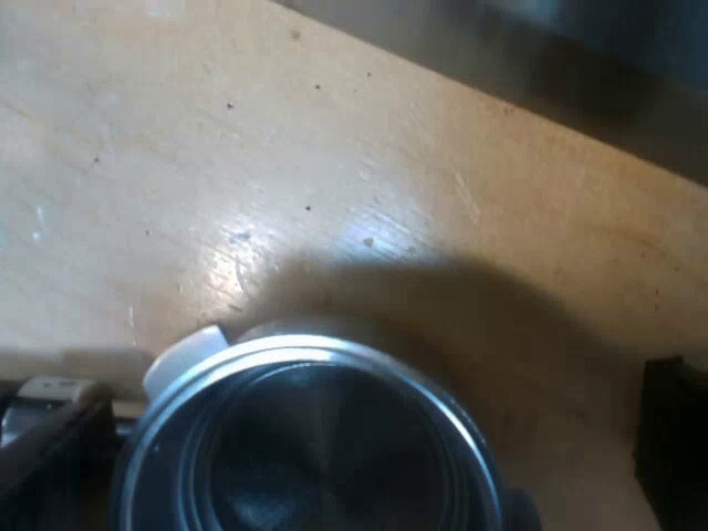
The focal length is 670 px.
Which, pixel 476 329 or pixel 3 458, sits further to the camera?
pixel 476 329

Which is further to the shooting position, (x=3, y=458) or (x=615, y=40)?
(x=615, y=40)

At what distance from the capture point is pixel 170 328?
0.442ft

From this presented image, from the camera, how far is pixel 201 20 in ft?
0.398

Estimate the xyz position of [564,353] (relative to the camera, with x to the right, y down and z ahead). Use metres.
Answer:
(0.036, 0.014, 0.122)

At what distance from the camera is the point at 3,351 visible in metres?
0.142

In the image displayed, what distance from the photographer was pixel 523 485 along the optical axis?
12.8cm

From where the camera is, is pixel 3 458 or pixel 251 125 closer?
pixel 3 458

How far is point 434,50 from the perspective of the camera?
0.115 m

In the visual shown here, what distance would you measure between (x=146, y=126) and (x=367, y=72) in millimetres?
43

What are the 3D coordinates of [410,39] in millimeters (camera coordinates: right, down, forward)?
(8, -40, 115)

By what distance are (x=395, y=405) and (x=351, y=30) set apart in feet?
0.211

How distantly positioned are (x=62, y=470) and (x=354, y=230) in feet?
0.203

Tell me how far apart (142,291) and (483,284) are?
0.219 ft

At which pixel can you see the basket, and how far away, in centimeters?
(310,443), 11.4 centimeters

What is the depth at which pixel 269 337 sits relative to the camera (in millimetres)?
96

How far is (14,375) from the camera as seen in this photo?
0.143 metres

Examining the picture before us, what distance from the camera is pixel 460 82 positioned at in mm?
116
